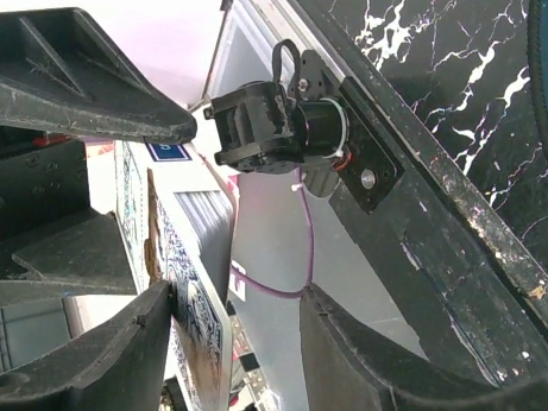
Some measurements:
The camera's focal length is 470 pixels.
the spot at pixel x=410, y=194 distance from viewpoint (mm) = 463
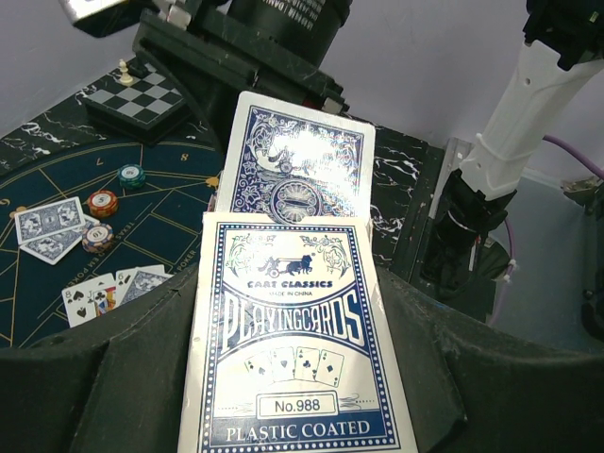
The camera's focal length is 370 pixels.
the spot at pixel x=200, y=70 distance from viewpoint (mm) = 157
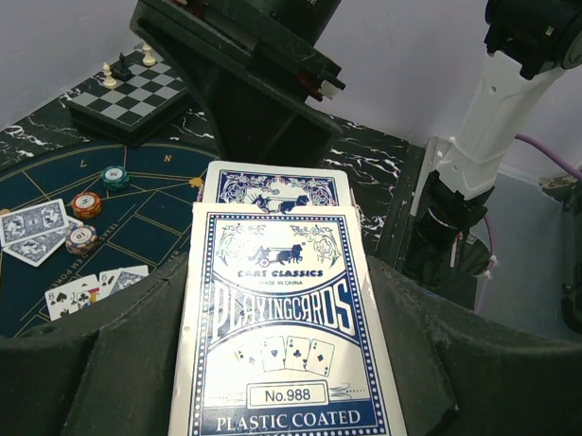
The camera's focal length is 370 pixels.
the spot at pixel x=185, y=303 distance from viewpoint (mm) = 120
